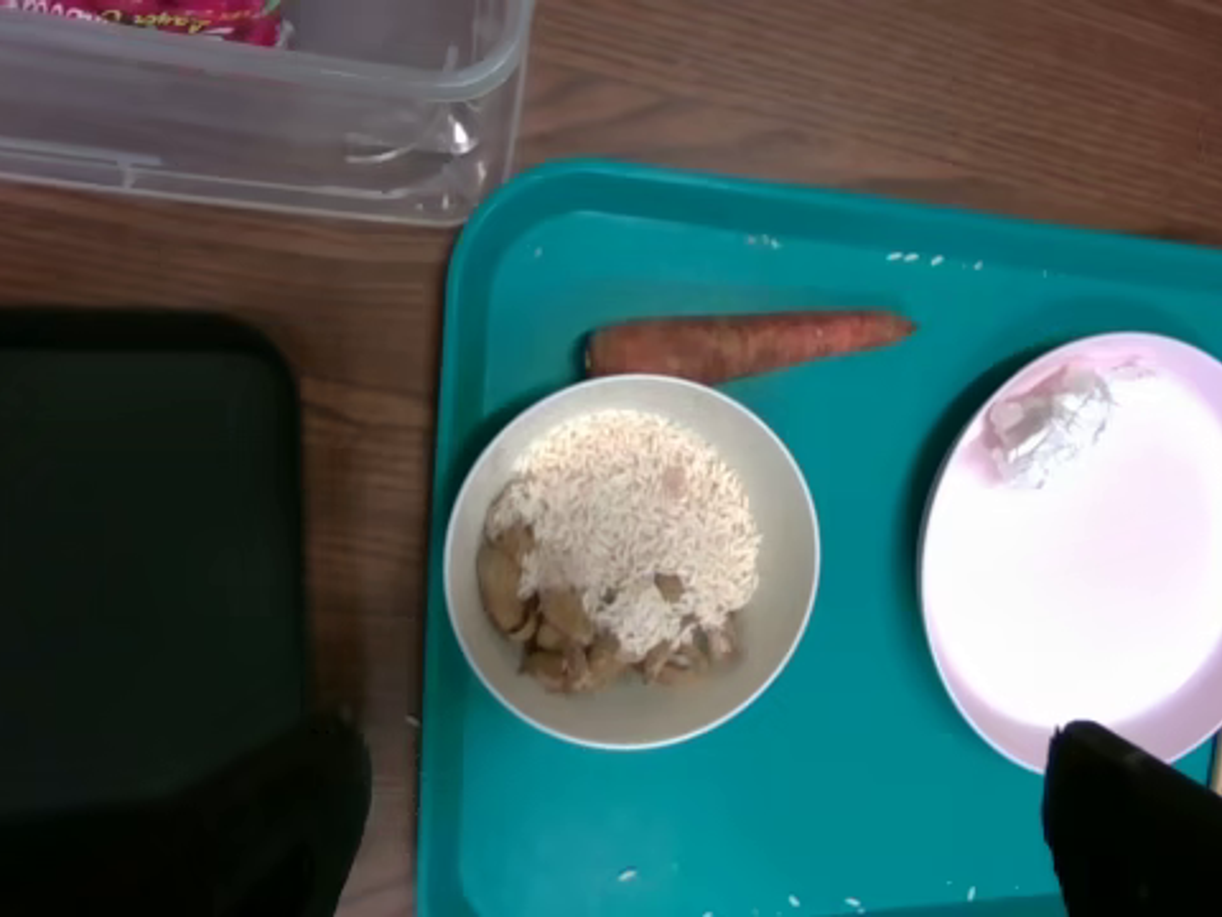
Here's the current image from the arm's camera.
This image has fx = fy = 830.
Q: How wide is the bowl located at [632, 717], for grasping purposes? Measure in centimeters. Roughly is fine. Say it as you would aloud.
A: twelve centimetres
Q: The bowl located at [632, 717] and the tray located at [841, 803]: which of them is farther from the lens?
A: the tray
